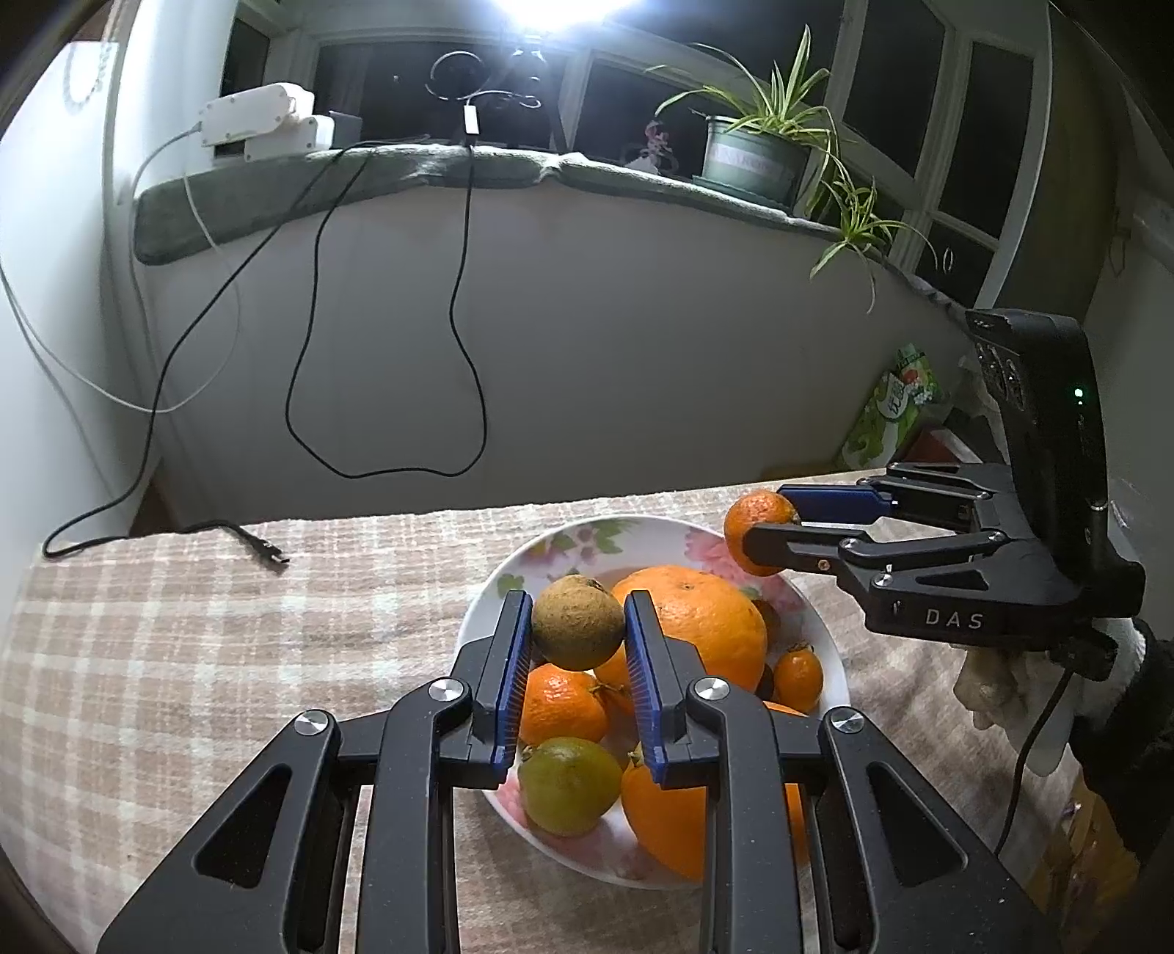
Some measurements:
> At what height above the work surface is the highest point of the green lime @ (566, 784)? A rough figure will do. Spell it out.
Five centimetres
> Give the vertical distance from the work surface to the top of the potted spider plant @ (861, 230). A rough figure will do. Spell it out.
Twenty-eight centimetres
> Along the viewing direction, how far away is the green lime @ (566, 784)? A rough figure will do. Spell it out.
Twelve centimetres
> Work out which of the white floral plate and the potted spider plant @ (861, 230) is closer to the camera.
The white floral plate
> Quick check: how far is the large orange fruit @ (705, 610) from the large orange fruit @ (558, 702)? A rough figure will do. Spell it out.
Six centimetres
